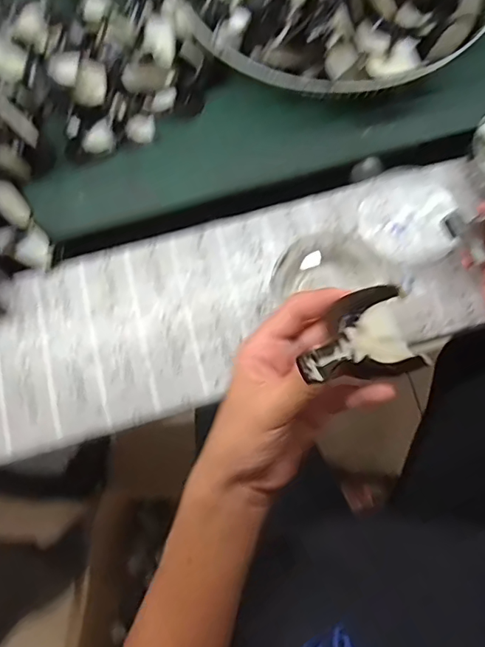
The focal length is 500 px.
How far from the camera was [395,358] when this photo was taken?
255 mm

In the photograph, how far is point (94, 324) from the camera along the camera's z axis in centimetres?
59.0

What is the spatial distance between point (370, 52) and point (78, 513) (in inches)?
49.76

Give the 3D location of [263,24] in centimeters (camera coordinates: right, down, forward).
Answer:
(2.5, -35.7, 56.9)

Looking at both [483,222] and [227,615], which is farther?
[483,222]

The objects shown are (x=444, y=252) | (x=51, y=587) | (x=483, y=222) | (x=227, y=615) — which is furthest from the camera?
(x=51, y=587)

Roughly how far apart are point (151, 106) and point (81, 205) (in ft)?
0.525

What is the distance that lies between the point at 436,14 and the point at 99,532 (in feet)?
3.580

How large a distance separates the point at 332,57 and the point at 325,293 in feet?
1.254

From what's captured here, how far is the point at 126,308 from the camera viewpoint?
1.925 ft

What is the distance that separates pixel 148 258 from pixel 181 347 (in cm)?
11.4

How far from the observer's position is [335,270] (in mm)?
557

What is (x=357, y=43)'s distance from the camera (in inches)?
21.48

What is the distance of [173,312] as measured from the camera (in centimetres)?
58.0

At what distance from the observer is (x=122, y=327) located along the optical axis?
0.584 meters

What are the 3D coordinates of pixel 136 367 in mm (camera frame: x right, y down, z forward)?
(-115, 46, 574)

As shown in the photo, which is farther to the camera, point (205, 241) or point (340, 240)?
point (205, 241)

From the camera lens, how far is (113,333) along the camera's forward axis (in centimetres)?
58.4

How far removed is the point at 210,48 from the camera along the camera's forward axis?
605mm

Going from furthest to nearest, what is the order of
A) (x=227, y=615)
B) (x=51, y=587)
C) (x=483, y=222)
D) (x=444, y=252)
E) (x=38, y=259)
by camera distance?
1. (x=51, y=587)
2. (x=38, y=259)
3. (x=444, y=252)
4. (x=483, y=222)
5. (x=227, y=615)

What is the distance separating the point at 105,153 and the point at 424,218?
41.5 cm

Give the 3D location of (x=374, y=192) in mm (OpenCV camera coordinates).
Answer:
(159, -158, 575)

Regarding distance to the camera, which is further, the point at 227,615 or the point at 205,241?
the point at 205,241
